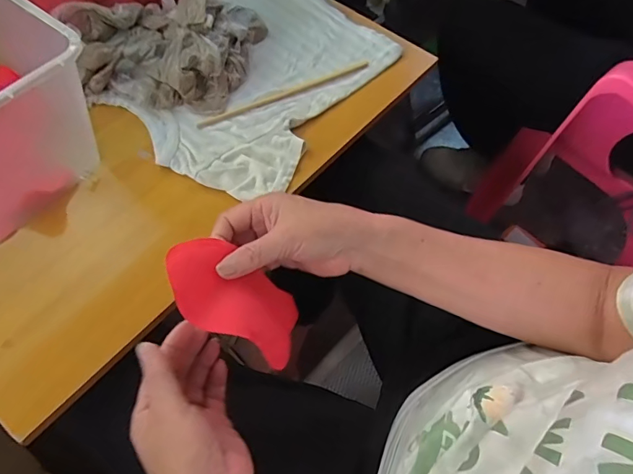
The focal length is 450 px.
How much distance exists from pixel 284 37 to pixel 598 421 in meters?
0.539

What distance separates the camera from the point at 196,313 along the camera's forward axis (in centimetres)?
31.6

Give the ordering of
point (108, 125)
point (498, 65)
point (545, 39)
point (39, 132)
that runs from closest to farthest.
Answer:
point (39, 132)
point (108, 125)
point (545, 39)
point (498, 65)

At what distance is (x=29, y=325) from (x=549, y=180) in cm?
107.6

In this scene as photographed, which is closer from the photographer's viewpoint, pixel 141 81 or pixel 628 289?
pixel 628 289

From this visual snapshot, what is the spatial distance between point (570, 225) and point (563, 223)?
0.048 feet

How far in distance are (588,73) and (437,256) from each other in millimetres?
563

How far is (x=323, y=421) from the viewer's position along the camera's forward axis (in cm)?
45.8

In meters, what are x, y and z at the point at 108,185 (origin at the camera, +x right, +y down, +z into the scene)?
(-0.218, -0.054, 0.471)

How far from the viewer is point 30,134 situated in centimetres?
44.9

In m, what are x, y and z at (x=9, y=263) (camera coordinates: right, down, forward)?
(-0.293, 0.026, 0.430)

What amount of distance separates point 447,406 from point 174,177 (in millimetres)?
336

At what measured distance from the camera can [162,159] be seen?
0.473 meters

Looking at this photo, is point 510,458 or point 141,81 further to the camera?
point 141,81

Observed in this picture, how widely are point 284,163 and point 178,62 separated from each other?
165 mm

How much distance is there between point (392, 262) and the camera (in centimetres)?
36.5

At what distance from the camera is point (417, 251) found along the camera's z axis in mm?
362

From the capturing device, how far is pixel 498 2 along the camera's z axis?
0.726m

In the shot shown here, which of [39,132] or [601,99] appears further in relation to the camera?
[601,99]

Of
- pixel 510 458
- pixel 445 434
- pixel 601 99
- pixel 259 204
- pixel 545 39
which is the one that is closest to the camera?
pixel 510 458

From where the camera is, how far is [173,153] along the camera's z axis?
0.478 meters

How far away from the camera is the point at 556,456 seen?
23.7cm

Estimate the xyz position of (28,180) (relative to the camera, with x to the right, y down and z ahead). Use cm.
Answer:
(-29.1, -5.7, 45.5)
